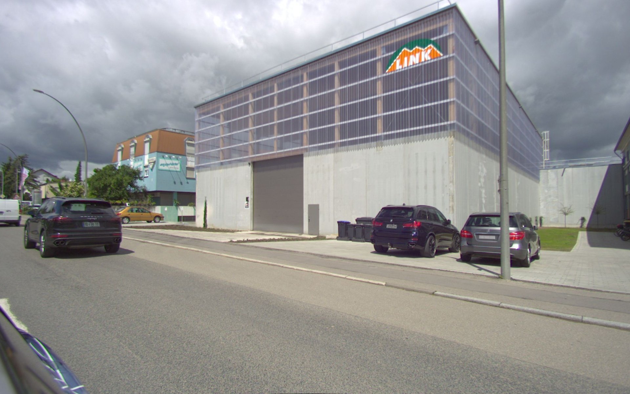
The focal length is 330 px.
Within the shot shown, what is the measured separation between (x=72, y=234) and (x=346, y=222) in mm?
12844

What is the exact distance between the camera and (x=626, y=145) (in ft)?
123

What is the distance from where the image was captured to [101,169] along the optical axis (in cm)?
3819

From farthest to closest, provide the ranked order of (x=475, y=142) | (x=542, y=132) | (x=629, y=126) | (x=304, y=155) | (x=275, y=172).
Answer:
(x=542, y=132) → (x=629, y=126) → (x=275, y=172) → (x=304, y=155) → (x=475, y=142)

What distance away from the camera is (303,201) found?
82.8 feet

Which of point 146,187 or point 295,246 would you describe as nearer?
point 295,246

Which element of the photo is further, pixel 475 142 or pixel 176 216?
pixel 176 216

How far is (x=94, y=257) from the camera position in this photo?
356 inches

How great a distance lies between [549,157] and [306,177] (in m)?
43.7

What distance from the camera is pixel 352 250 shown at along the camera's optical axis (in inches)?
464

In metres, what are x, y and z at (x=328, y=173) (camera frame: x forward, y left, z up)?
(23.23, -1.31, 1.56)

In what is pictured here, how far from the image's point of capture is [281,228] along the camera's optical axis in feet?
87.4

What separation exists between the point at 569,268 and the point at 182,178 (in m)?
42.8

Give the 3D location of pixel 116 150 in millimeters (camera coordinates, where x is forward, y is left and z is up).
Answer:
(51232, 30279, 6886)

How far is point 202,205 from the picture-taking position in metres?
33.9

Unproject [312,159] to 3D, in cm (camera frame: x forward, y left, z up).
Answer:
(2424, -15, 261)

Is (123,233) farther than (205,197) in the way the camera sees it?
No

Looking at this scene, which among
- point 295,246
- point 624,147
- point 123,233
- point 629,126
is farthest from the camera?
point 624,147

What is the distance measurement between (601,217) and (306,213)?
41.8 metres

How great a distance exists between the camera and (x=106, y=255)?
361 inches

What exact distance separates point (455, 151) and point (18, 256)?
18564 mm

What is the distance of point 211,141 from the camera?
32.9m

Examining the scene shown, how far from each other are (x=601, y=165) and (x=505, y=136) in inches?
1921
